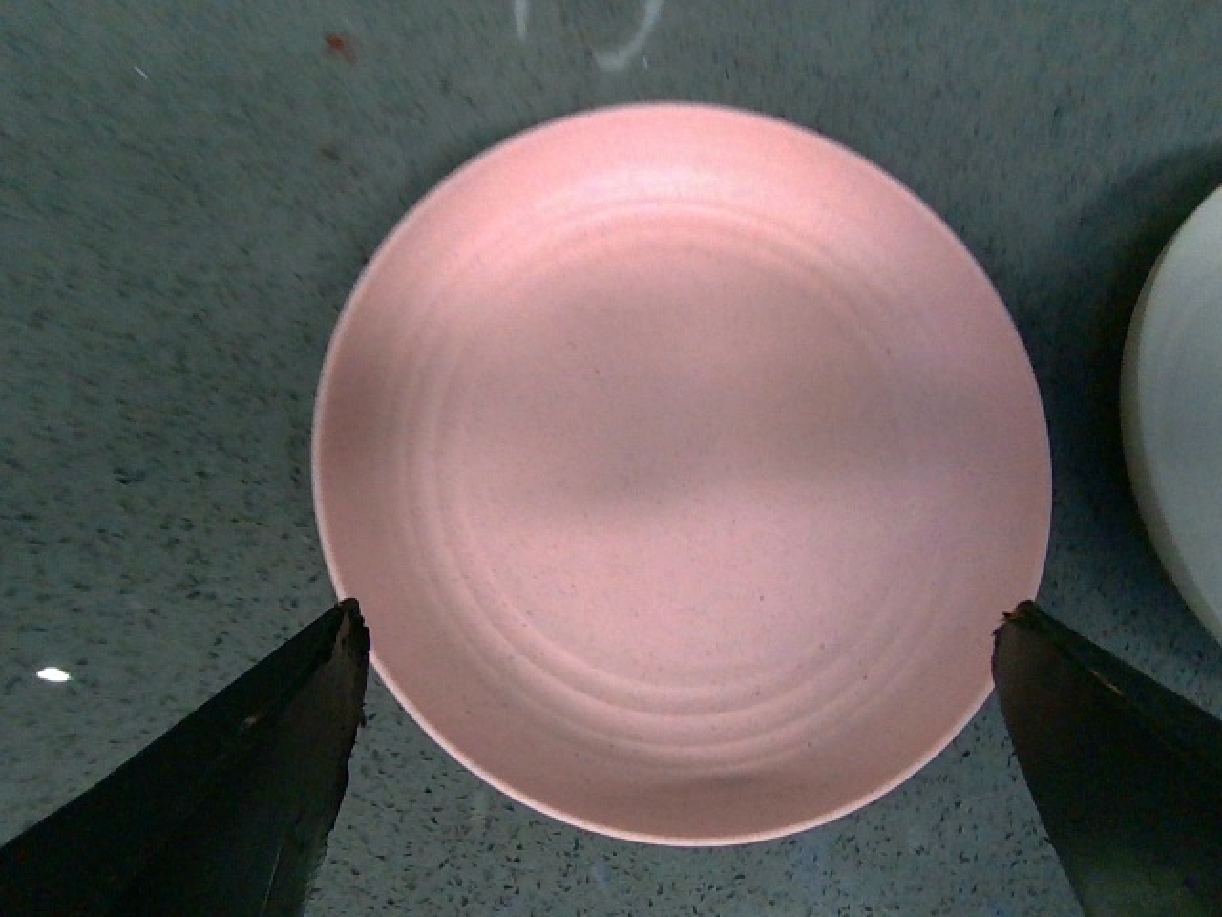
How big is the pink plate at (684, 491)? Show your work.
Physical size ≈ 21.8 cm
Edges: (681, 106), (681, 843)
Apparent size = 843 - 106 = 737 px
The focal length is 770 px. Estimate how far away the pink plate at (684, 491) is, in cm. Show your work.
Depth = focal length × physical size / apparent size = 770 × 21.8 / 737 = 22.8 cm
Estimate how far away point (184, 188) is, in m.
0.244
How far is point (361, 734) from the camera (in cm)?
22.0
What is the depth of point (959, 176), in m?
0.280
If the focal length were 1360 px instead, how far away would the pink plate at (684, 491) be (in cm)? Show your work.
Depth = focal length × physical size / apparent size = 1360 × 21.8 / 737 = 40.2 cm
